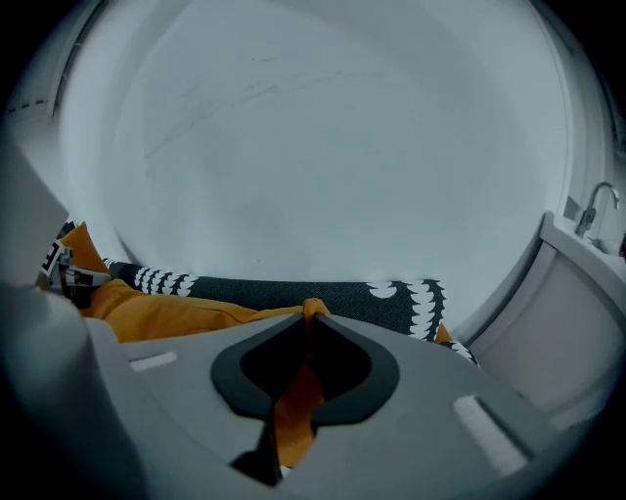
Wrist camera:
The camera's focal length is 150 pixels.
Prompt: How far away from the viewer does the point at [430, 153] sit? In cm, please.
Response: around 15.2 cm

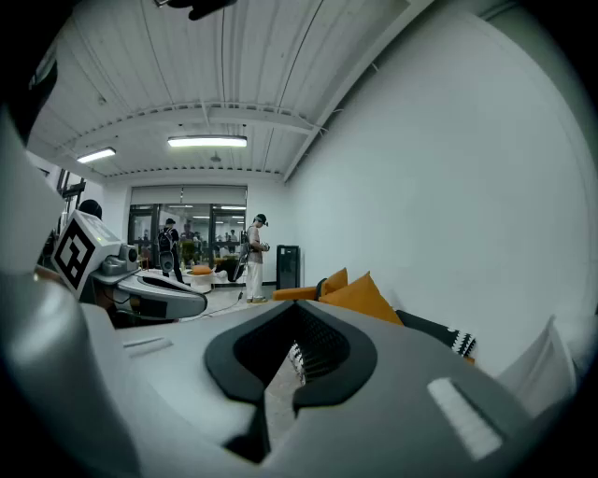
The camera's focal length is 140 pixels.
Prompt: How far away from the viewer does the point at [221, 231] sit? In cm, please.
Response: around 317.1 cm

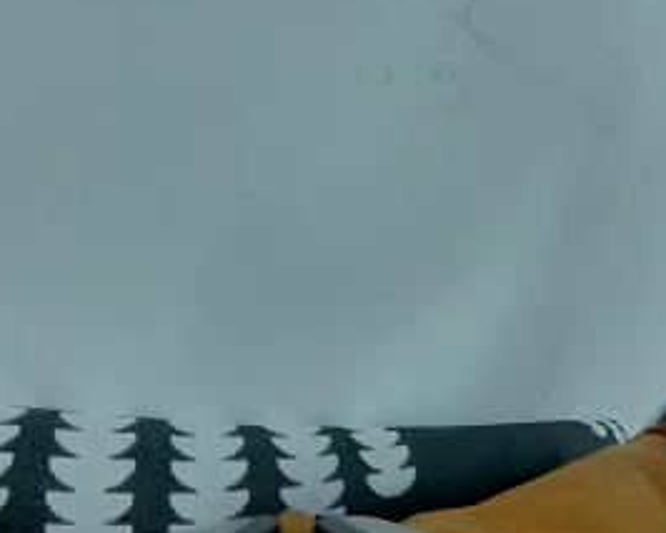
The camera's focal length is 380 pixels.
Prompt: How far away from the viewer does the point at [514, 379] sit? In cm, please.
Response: around 36.0 cm

